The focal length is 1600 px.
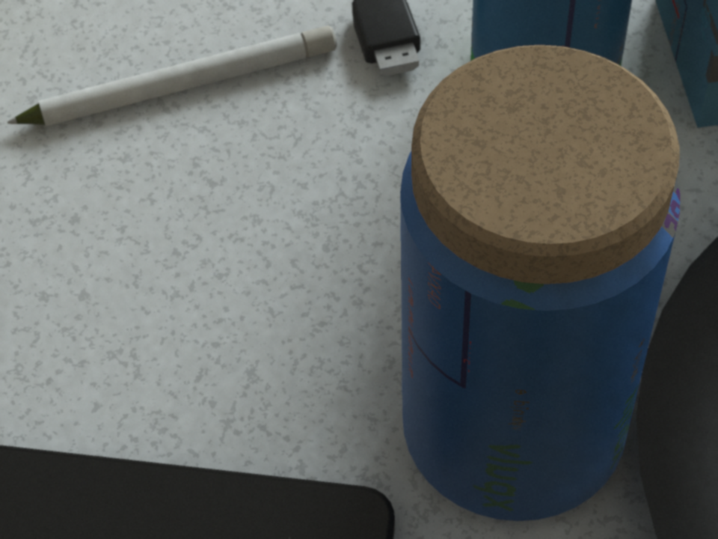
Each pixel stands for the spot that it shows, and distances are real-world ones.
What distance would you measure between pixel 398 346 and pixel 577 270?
148 millimetres

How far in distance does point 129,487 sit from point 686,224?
198 millimetres

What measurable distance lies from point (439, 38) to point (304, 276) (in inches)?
4.34

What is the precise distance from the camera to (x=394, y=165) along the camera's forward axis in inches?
21.15

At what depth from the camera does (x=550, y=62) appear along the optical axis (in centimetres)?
37.8

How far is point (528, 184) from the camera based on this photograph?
0.36m

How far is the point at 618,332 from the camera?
0.38 m

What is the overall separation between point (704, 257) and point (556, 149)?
144mm

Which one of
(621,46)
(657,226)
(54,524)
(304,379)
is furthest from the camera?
(621,46)

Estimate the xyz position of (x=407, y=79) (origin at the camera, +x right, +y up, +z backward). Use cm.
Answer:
(1.7, 6.6, -55.8)

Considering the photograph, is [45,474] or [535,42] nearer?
[45,474]

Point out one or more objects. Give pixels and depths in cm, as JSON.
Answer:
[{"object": "jar", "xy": [531, 275], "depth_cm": 35.7}]

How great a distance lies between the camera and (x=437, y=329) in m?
0.39

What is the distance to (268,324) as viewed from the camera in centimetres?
50.4

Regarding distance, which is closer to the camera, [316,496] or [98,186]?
[316,496]

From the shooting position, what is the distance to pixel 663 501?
448 mm

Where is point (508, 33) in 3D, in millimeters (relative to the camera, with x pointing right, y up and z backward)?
(48, 76, -512)

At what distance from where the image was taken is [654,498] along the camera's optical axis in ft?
1.47
